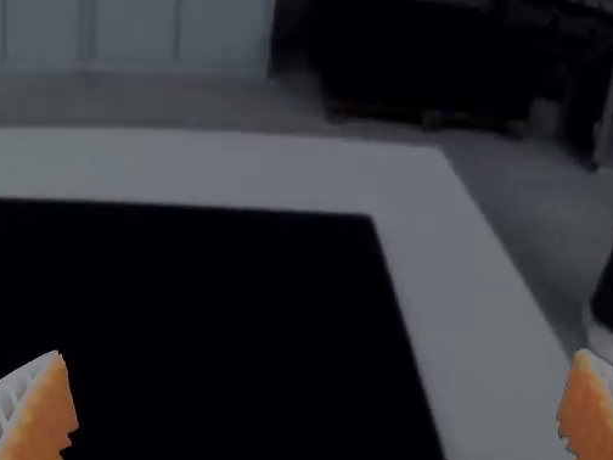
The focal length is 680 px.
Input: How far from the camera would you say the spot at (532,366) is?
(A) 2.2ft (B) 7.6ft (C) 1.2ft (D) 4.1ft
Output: (A) 2.2ft
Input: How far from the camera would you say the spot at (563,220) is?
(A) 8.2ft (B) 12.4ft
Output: (A) 8.2ft
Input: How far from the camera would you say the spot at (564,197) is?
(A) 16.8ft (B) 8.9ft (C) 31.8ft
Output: (B) 8.9ft
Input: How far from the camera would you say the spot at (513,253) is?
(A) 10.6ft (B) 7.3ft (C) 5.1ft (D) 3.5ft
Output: (B) 7.3ft
